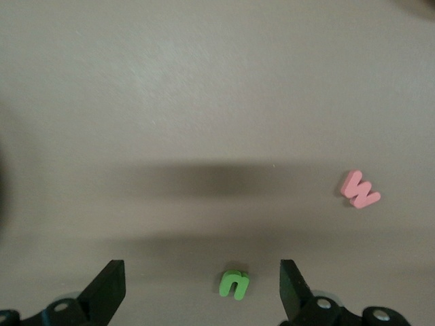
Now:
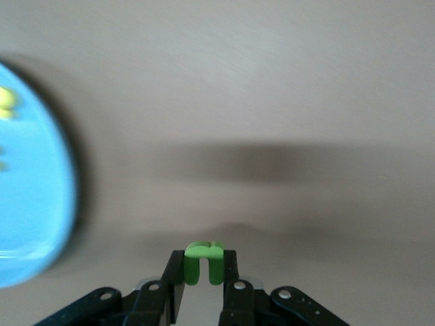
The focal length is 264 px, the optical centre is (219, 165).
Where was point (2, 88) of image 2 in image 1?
out of view
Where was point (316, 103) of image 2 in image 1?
[216, 109]
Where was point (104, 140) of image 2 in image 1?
[22, 146]
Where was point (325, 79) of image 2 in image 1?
[222, 89]
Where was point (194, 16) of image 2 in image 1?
[106, 34]
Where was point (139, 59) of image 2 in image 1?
[56, 70]
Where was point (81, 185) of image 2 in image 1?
out of view
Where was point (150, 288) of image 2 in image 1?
on the gripper
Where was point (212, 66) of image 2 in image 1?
[125, 78]
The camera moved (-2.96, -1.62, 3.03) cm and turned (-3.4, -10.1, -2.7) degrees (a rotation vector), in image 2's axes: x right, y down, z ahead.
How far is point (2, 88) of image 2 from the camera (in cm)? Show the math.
Same point in image 1: out of view, so can't triangulate
Estimated depth ≈ 19.5 cm
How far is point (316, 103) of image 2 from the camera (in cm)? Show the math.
Same point in image 1: (216, 109)
Lens distortion: small
With the camera's turn undone = (216, 109) rotated by (3.4, 10.1, 2.7) degrees = (266, 92)
Disparity in x = 266 - 316 = -50 px
Pixels from centre = 266 - 219 = 47 px
Depth = (focal length · move right - pixels from centre · move ahead) / disparity = (264 · (-2.96) - 47 · 3.03) / (-50) = (-781.44 - 142.41) / (-50) = -923.85 / (-50) = 18.5 cm
